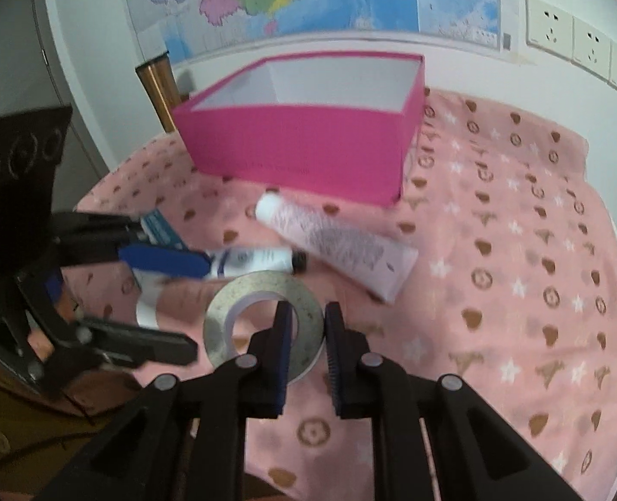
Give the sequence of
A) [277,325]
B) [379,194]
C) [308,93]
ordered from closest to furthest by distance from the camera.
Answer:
[277,325] → [379,194] → [308,93]

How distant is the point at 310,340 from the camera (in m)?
0.112

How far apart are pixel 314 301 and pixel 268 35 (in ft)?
1.688

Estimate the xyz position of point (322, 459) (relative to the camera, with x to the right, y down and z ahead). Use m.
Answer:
(0.009, 0.128, 0.125)

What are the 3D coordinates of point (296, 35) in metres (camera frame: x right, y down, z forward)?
(-0.022, -0.391, 0.364)

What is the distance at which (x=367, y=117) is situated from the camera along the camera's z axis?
186mm

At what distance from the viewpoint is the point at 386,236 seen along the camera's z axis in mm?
231

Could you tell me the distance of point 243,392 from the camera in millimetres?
68

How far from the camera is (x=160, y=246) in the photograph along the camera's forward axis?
136 mm

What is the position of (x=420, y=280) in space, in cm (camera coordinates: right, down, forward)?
(8.9, 2.4, 19.7)

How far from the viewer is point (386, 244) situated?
0.680 feet

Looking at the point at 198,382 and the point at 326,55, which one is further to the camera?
the point at 326,55

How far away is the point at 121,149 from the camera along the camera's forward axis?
1046 millimetres

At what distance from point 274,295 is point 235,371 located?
0.058 metres

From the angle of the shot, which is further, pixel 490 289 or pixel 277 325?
pixel 490 289

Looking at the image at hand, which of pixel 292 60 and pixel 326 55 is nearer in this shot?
pixel 326 55

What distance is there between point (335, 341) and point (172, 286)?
16.1 cm

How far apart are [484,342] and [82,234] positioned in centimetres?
28.6

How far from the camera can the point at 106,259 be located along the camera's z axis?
0.129m

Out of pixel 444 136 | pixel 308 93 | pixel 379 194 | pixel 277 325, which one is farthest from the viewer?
pixel 308 93

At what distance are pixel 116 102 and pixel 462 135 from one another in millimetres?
1229

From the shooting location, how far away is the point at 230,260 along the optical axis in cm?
22.3

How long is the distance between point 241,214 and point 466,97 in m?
0.374
